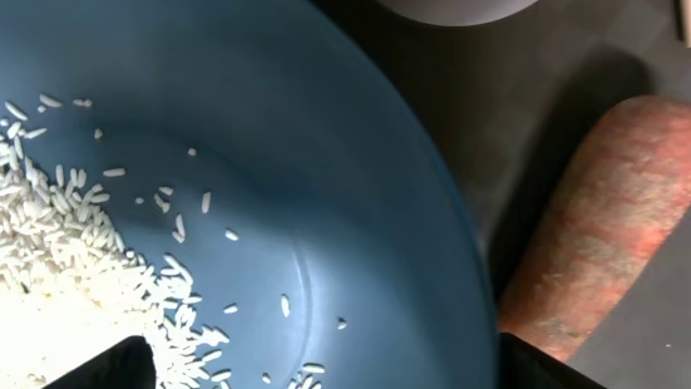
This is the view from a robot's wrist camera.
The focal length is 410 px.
gripper to the light blue bowl seen at (216,69) move?? left right up down fwd back
In cm, please.

left 2.5 cm, up 5.9 cm, forward 4.1 cm

